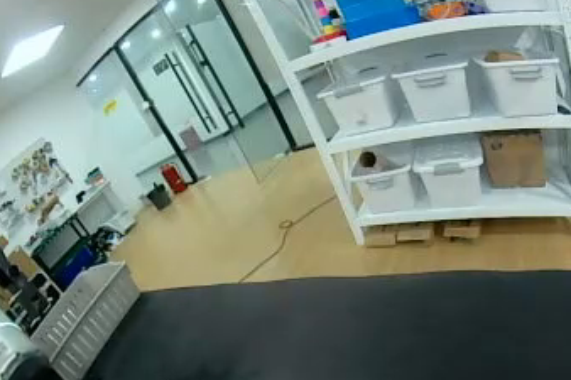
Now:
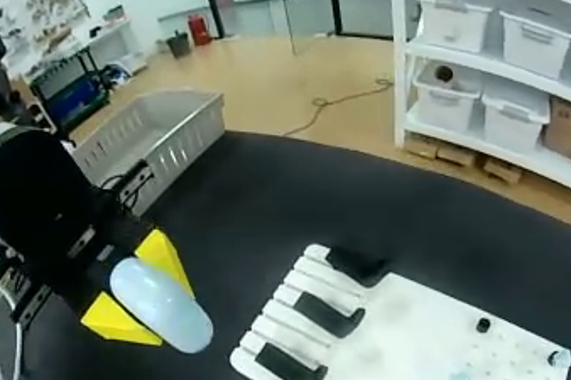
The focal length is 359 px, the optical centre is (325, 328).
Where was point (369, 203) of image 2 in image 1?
[218, 332]
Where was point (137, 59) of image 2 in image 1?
[125, 218]
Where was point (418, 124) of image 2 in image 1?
[371, 216]
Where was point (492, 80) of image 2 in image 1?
[420, 144]
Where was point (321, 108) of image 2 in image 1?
[288, 230]
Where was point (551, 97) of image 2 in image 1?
[477, 134]
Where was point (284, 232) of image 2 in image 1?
[159, 375]
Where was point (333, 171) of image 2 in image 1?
[200, 310]
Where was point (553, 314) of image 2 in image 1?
out of view
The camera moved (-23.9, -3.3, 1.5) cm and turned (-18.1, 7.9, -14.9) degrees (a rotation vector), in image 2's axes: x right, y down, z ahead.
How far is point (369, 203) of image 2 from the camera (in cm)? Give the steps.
Same point in image 1: (218, 332)
Lens distortion: too large to triangulate
Estimated depth ≈ 41.0 cm
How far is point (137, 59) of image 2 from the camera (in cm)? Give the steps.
Same point in image 1: (125, 218)
Lens distortion: too large to triangulate
Estimated depth ≈ 282.3 cm
